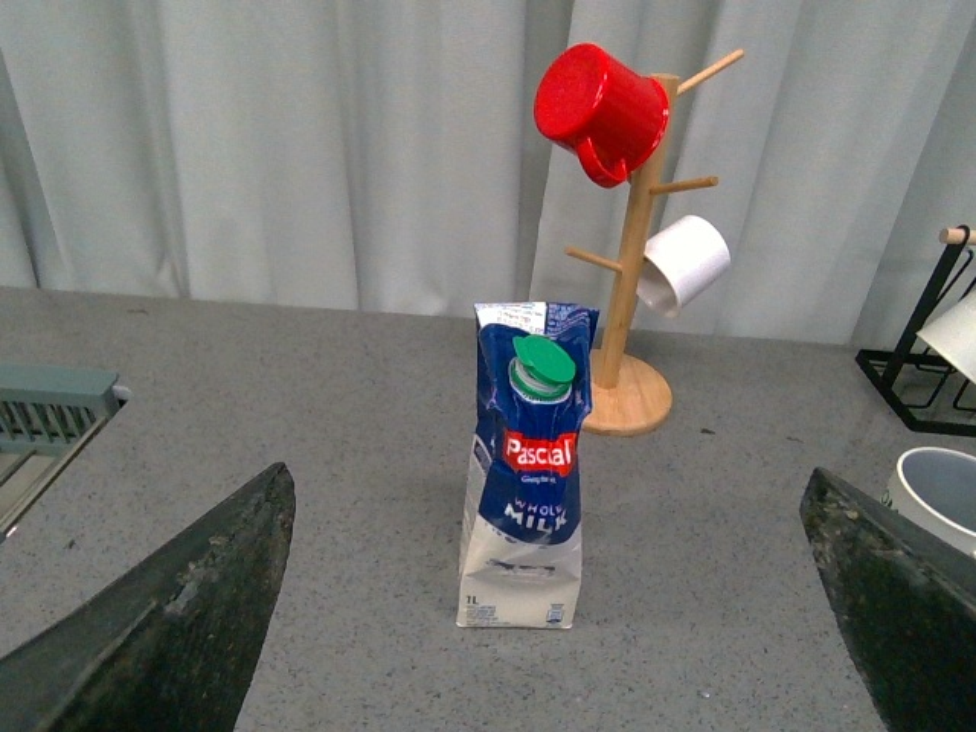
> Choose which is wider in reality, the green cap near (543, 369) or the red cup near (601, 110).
the red cup
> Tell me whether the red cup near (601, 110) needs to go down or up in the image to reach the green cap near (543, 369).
down
